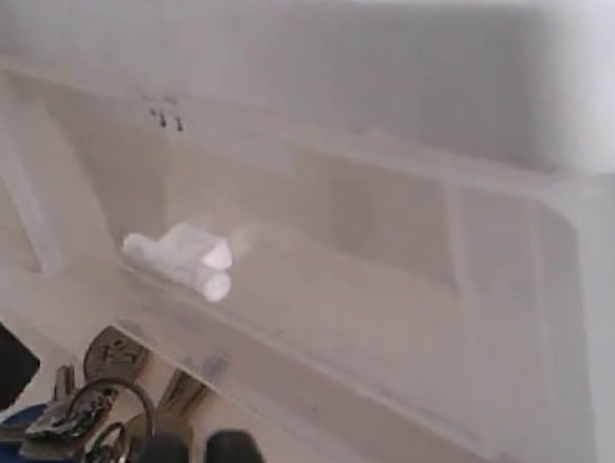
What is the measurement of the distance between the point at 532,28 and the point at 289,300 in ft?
0.322

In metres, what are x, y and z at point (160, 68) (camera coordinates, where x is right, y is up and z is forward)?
(-0.024, 0.027, 0.147)

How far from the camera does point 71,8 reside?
0.514 ft

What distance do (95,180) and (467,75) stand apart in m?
0.135

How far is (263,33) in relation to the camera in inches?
4.93

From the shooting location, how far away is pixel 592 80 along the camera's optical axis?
3.77 inches

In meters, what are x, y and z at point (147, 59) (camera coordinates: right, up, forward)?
(-0.027, 0.029, 0.148)

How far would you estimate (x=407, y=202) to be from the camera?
0.458 feet

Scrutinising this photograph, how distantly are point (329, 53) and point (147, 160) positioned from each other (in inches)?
3.32

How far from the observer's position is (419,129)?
11.4cm

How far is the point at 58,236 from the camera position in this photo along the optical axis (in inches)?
10.22

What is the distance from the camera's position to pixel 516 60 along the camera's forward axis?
0.099 m

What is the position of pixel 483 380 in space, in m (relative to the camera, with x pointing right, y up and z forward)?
(0.029, -0.025, 0.152)

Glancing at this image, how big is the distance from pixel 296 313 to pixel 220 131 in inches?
1.67

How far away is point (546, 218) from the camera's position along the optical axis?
12.2cm

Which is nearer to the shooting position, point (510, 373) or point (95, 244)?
point (510, 373)

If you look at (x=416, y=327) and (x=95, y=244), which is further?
(x=95, y=244)

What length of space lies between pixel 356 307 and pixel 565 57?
0.266ft

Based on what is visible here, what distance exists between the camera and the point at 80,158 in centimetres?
21.8

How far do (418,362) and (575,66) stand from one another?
80 millimetres
